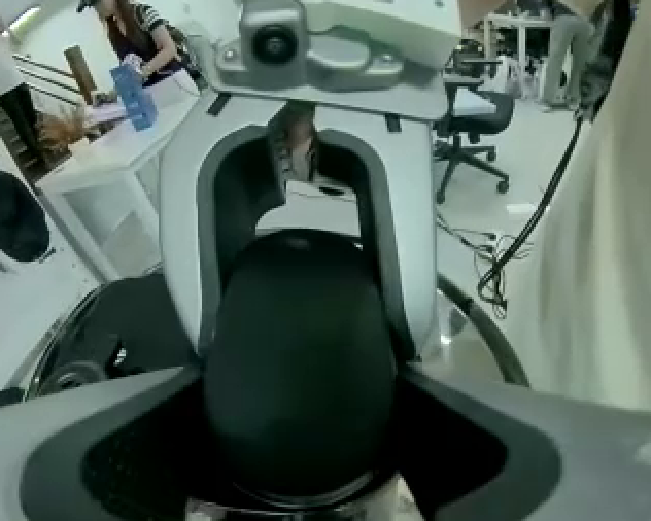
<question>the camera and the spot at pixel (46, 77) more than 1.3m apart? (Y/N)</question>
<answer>Y.</answer>
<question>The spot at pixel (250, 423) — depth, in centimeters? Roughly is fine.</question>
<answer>About 9cm.</answer>
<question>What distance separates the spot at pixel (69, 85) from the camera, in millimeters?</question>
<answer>About 2859mm.</answer>
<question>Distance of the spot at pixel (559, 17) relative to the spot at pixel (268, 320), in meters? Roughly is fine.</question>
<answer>About 3.19m.</answer>
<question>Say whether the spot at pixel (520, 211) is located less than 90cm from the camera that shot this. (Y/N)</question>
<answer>N.</answer>
